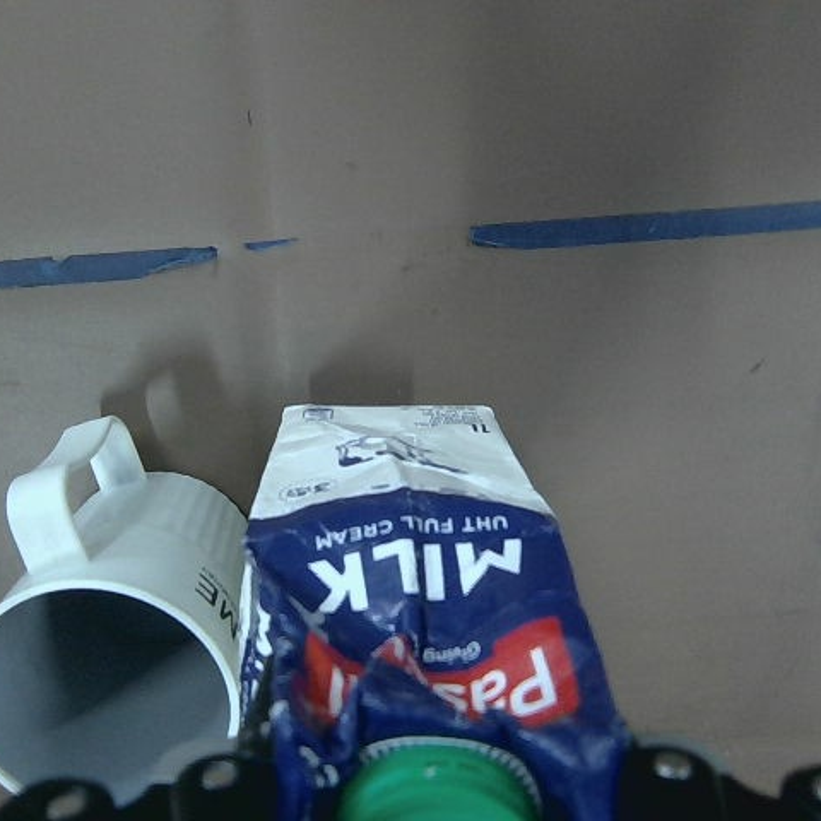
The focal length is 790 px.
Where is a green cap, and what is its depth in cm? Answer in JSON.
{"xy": [431, 792], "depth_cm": 11.7}
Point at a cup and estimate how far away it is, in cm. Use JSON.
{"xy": [110, 657], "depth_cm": 30.2}
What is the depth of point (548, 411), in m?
0.31
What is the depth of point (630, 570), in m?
0.33
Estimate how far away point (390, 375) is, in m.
0.30
